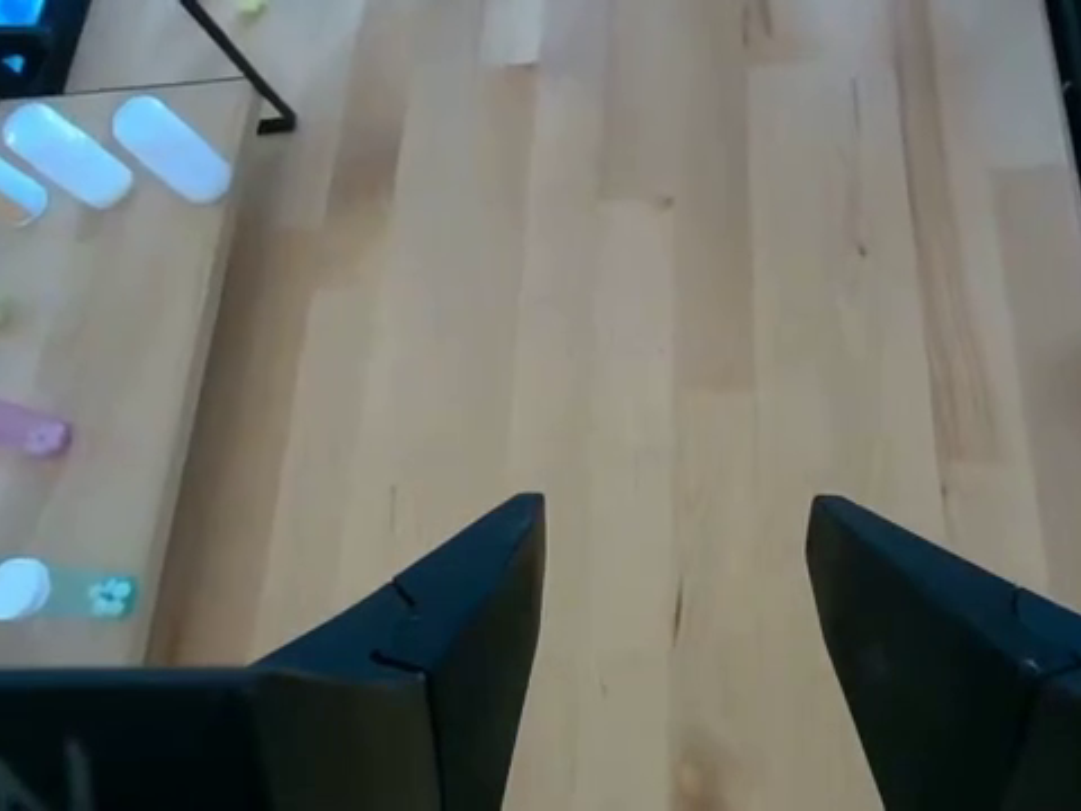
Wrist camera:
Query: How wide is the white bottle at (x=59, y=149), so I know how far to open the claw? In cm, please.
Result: 3.5 centimetres
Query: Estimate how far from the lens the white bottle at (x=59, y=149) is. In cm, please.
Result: 41.7 centimetres
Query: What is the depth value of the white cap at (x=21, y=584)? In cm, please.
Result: 32.1 centimetres
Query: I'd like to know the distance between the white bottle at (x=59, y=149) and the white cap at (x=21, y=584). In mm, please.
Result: 255 millimetres
